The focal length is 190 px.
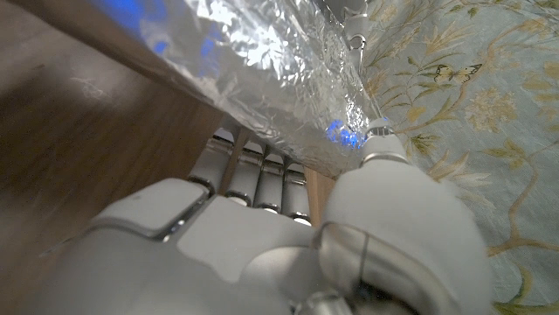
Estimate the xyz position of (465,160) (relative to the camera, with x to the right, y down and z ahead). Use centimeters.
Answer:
(35.7, -0.7, 37.9)

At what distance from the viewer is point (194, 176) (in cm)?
8.7

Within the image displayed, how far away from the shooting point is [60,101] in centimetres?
12.6

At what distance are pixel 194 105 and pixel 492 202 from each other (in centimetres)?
48.7

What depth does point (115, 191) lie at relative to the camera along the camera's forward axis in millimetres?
133

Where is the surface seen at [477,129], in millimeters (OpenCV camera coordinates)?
(386, -64, 385)

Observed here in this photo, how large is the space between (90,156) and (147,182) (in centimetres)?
3.6

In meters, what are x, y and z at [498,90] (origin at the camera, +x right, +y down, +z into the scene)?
(0.431, -0.136, 0.388)

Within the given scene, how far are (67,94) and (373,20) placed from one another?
1.063 m

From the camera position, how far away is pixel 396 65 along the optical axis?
0.606m

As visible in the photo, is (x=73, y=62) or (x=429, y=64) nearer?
(x=73, y=62)

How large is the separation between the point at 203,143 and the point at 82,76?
0.098m

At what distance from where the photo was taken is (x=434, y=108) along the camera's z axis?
1.503 ft

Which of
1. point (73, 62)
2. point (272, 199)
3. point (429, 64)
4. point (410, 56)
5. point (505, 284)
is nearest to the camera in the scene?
point (272, 199)

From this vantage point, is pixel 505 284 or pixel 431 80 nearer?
pixel 505 284

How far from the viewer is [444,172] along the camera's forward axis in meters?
0.395

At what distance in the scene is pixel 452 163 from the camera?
0.393 meters

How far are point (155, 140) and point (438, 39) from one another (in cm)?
70.6

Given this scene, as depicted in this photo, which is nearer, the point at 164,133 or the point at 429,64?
the point at 164,133

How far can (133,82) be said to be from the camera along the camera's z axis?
170 millimetres

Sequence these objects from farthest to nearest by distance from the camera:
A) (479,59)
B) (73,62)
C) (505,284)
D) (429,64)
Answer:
(429,64), (479,59), (505,284), (73,62)

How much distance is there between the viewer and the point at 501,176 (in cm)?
33.7

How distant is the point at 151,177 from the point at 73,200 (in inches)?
1.79
